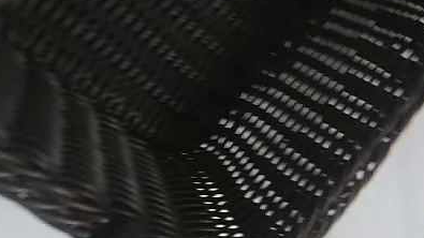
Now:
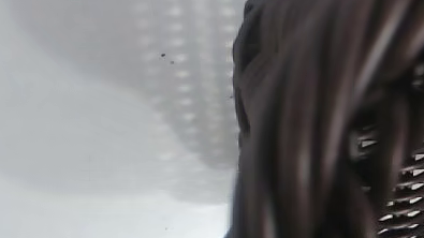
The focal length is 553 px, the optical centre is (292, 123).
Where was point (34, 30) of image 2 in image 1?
out of view
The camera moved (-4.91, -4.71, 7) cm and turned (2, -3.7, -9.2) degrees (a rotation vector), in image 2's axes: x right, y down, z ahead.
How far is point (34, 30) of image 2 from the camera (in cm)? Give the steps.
Same point in image 1: out of view, so can't triangulate
Depth: about 18.7 cm
